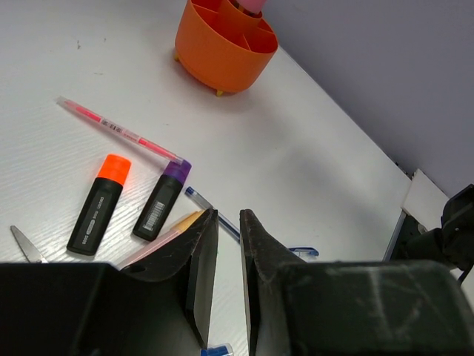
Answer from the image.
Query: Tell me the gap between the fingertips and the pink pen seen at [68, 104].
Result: 273 mm
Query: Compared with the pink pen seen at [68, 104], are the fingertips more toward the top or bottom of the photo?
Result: bottom
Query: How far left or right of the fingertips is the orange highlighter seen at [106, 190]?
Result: left by 121 mm
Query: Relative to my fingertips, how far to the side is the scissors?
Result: left by 162 mm
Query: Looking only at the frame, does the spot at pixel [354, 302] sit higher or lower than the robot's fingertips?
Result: lower
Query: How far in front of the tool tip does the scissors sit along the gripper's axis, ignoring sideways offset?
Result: 21 mm
